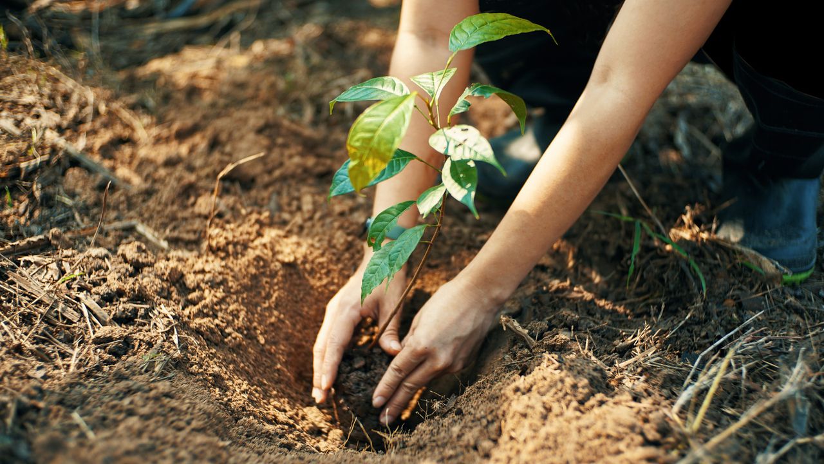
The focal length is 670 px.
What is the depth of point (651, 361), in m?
0.725
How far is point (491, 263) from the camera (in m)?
0.735
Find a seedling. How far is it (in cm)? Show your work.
Pixel: (445, 140)
Edges: (373, 343), (482, 13)
Apparent span = √((482 - 373)² + (343 - 13)²) = 348 px
Real span ≈ 33.0 cm
Depth = focal length × real span / apparent span = 670 × 33.0 / 348 = 63.5 cm
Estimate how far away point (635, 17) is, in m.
0.657
